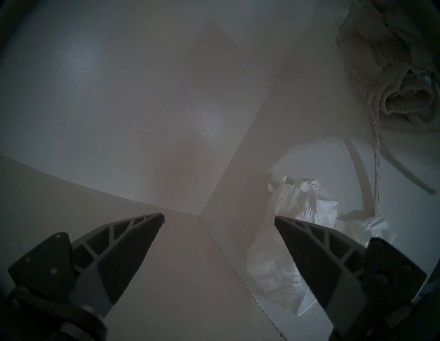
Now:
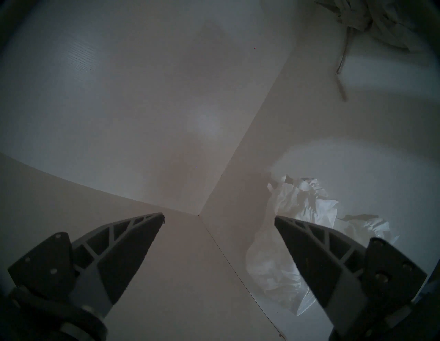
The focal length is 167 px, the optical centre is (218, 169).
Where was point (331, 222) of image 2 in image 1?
[331, 222]
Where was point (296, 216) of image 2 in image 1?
[296, 216]
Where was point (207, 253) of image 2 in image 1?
[208, 254]
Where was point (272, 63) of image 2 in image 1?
[272, 64]
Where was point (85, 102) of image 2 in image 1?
[85, 103]
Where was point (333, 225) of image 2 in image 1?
[333, 226]
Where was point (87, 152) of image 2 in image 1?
[88, 153]
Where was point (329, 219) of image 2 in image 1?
[329, 220]
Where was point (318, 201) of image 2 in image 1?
[318, 201]
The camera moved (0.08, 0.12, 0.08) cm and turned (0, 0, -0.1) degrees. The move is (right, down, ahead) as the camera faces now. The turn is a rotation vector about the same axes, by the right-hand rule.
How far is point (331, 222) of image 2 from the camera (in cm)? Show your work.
In image 1: (331, 222)
Lens distortion: too large to triangulate
Estimated depth ≈ 24.9 cm
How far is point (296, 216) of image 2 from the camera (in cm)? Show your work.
In image 1: (296, 216)
Lens distortion: small
Corrected for the turn = (296, 216) rotated by (0, 0, 0.1) degrees = (296, 216)
Parallax in x = 296 − 296 = 0 px, too small to triangulate
Estimated depth ≈ 26.5 cm
